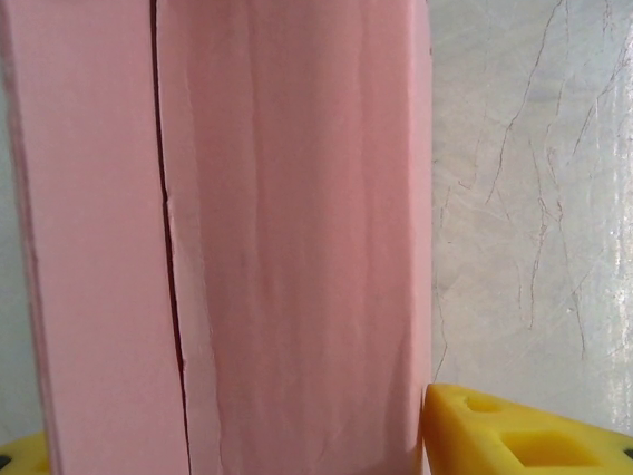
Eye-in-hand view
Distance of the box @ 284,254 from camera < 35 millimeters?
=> No.
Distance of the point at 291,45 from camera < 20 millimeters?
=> No.
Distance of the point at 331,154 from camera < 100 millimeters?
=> Yes.
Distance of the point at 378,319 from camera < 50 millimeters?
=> No.
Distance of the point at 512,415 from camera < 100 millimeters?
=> Yes.
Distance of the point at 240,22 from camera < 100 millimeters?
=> Yes.
